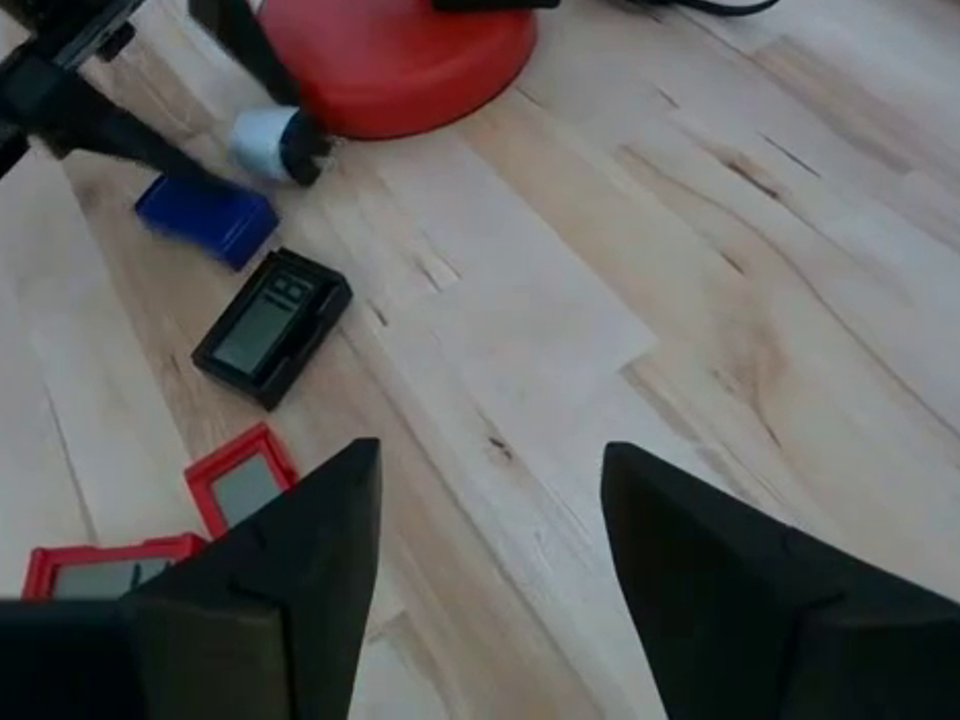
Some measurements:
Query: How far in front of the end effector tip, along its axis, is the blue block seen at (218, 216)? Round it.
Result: roughly 20 cm
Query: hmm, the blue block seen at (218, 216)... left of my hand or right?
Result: left
